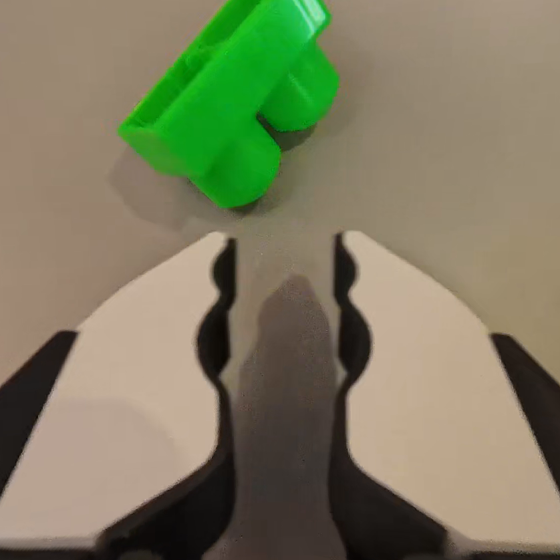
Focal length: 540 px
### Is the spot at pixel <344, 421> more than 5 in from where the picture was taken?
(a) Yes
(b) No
b

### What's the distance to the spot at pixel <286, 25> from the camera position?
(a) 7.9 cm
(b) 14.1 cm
b

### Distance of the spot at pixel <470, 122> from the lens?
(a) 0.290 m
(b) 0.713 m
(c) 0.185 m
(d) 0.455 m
c

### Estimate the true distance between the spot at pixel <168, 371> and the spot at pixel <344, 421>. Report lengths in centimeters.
2.9 cm

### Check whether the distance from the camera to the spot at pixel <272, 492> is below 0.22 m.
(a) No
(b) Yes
b

